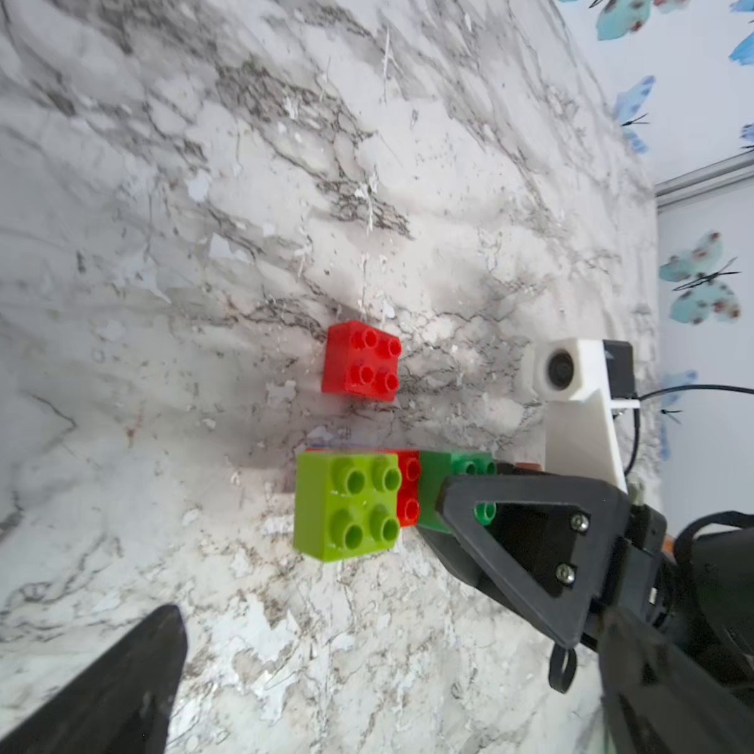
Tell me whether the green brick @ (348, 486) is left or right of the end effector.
left
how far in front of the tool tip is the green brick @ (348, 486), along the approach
2.0 inches
